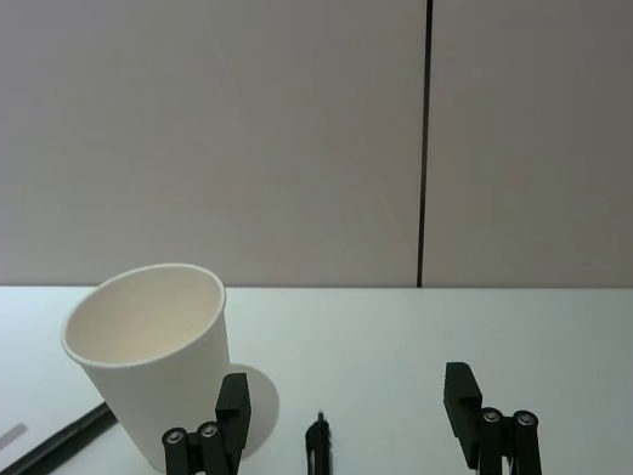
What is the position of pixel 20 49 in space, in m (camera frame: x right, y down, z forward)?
(-0.218, -0.138, 0.359)

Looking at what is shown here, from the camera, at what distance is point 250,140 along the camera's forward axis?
1.235ft

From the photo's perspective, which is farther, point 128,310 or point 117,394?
point 128,310

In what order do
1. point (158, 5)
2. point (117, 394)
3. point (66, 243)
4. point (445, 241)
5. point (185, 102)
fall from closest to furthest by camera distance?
1. point (117, 394)
2. point (158, 5)
3. point (185, 102)
4. point (445, 241)
5. point (66, 243)

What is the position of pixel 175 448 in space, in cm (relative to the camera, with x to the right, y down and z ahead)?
(-4.1, 6.1, 13.8)

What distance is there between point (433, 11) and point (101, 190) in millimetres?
303

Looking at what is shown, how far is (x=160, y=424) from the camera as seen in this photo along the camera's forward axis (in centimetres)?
26.3

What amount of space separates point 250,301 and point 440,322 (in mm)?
172

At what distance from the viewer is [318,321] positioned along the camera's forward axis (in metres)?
0.412

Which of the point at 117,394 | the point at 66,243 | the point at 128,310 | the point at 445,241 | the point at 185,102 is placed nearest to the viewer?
the point at 117,394

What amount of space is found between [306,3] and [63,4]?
17.0 centimetres

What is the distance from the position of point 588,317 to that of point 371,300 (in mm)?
182

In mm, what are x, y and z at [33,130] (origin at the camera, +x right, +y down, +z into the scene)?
(-229, -87, 395)

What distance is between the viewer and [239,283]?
0.461 m

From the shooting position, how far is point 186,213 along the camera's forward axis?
1.386 ft

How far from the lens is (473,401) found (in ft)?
0.489

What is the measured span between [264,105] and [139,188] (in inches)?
5.43

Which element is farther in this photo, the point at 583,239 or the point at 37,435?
the point at 583,239

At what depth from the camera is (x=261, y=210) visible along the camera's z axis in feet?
1.349

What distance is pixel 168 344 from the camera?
12.40 inches

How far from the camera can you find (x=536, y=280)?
41.5 cm

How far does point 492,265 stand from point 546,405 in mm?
128

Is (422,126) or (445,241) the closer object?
(422,126)
